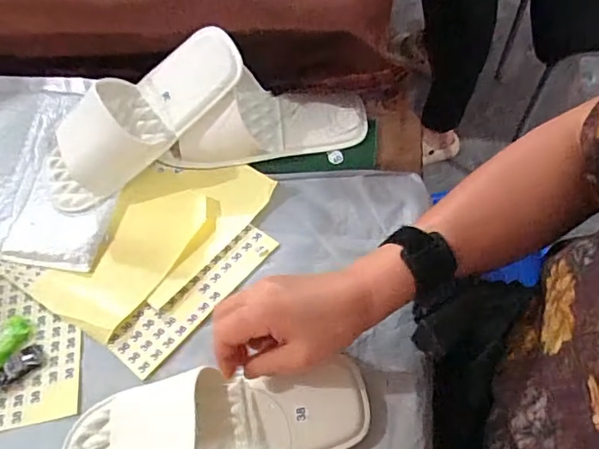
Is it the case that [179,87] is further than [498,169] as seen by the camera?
Yes

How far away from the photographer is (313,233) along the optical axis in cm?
50.0

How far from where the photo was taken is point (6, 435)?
1.389ft

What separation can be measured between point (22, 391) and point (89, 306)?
0.283ft

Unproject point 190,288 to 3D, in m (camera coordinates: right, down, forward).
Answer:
(-0.100, 0.060, 0.483)

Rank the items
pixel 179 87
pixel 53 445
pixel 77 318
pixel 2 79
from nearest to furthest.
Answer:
pixel 53 445 → pixel 77 318 → pixel 179 87 → pixel 2 79

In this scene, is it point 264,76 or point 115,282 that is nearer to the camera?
point 115,282

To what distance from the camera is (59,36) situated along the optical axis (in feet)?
1.876

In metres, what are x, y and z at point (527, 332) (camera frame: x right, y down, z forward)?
(0.188, 0.090, 0.418)

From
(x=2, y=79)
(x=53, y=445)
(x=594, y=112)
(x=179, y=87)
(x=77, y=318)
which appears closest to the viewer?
(x=594, y=112)

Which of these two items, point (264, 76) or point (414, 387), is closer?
point (414, 387)

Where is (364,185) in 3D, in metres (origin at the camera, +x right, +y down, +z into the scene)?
(0.067, -0.038, 0.532)

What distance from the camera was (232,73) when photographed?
51.3 centimetres

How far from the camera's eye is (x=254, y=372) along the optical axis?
0.395 meters

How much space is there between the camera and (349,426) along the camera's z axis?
0.391 m

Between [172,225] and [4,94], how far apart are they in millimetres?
256

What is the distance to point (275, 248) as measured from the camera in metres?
0.495

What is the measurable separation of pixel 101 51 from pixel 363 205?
0.325 metres

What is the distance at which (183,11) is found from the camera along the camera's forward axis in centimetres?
55.2

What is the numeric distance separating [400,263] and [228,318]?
132 mm

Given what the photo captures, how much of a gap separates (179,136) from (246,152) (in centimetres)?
6.9

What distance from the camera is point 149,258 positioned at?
50.3cm

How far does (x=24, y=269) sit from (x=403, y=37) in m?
1.408
